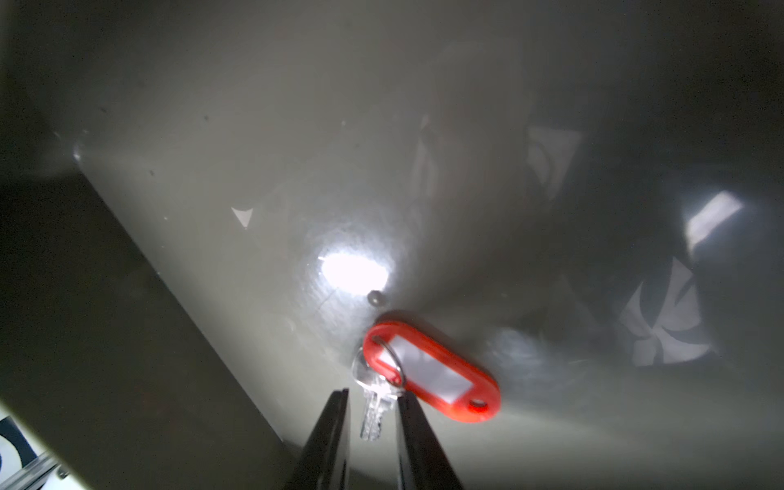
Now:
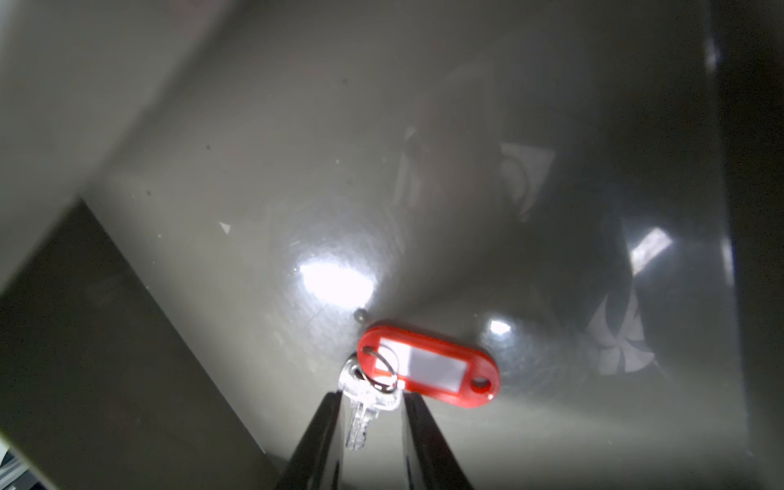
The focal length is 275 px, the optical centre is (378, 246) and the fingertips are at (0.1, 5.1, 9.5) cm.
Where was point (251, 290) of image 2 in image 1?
[261, 274]
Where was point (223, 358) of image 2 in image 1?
[237, 344]
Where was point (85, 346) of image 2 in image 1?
[100, 327]
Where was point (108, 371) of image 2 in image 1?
[122, 354]
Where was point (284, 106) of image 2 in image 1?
[286, 69]
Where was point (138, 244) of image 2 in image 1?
[147, 227]
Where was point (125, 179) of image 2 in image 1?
[126, 158]
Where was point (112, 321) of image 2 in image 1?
[125, 304]
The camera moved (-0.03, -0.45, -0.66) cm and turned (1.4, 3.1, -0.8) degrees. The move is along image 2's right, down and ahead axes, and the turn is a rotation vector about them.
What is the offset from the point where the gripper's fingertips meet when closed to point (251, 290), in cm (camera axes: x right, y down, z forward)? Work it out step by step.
Match in image 1: (261, 274)
Lens distortion: small
Without the rotation = (261, 274) rotated by (-1.4, -3.1, 0.8) degrees = (242, 280)
Disparity in y = 280 − 290 = -10 px
Pixels from centre = 280 − 246 = 34 px
Depth = (focal length × move down − pixels from centre × move ahead) / disparity = (275 × (-0.45) − 34 × (-0.66)) / (-10) = (-123.75 − (-22.44)) / (-10) = -101.31 / (-10) = 10.1 cm
Right of the camera = (x − centre x) × depth / focal length = (251 − 378) × 10.1 / 275 = -4.7 cm
Down from the camera = (y − centre y) × depth / focal length = (290 − 246) × 10.1 / 275 = 1.6 cm
Offset = (right, down, depth) − fingertips = (-4.7, 1.6, 10.1) − (0.1, 5.1, 9.5) = (-4.8, -3.5, 0.6) cm
Is that point where the fingertips would close? no
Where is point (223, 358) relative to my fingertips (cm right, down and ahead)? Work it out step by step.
Match in image 1: (237, 344)
Lens distortion: small
Without the rotation = (237, 344) rotated by (-1.4, -3.1, 0.8) degrees = (215, 353)
Disparity in x = 215 − 223 = -8 px, too small to triangulate
Depth by eye ≈ 12.3 cm
Right of the camera ≈ -6.9 cm
Down from the camera ≈ 4.7 cm
Offset = (right, down, depth) − fingertips = (-6.9, 4.7, 12.3) − (0.1, 5.1, 9.5) = (-7.0, -0.4, 2.8) cm
Is that point where the fingertips would close? no
